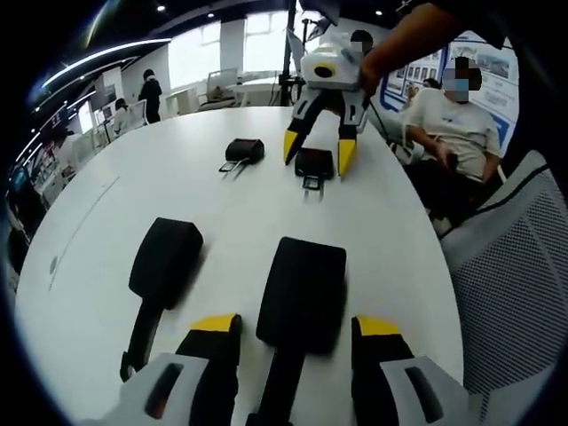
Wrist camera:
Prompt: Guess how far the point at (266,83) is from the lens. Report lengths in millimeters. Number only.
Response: 1402

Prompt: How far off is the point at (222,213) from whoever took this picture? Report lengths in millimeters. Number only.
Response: 192

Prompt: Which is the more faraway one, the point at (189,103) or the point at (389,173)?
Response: point at (189,103)

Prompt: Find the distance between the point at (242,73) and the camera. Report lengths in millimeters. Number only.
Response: 3097

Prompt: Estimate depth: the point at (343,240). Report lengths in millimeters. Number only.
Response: 173

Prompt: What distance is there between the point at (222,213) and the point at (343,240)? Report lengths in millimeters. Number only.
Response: 128

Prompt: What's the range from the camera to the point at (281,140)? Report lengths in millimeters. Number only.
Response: 326

